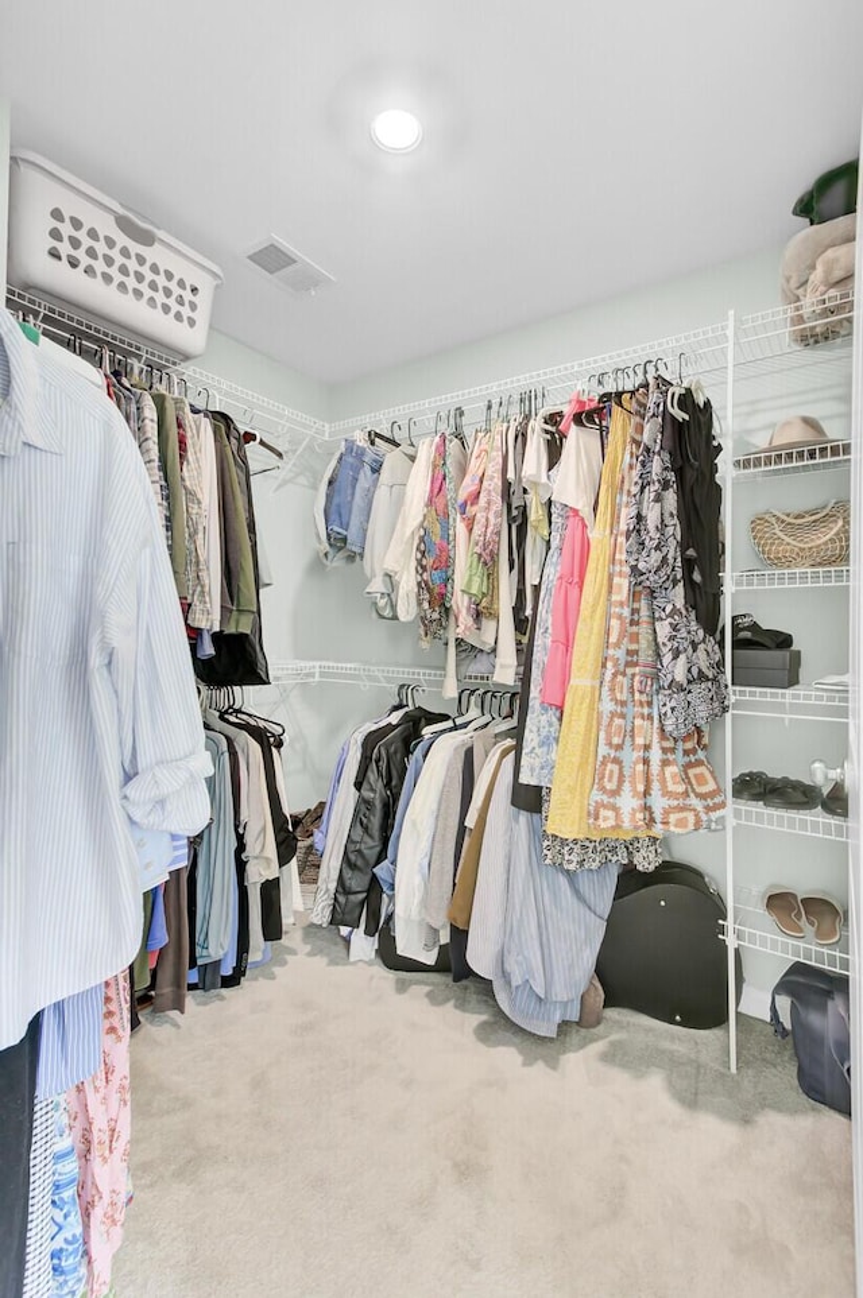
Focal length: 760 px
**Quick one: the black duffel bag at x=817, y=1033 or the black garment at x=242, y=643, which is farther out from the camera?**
black garment

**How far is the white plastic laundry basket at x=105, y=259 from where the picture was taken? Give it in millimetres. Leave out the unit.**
1807

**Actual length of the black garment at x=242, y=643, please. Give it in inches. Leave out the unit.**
28.4

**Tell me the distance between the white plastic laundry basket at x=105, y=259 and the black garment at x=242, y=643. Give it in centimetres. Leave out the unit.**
98.6

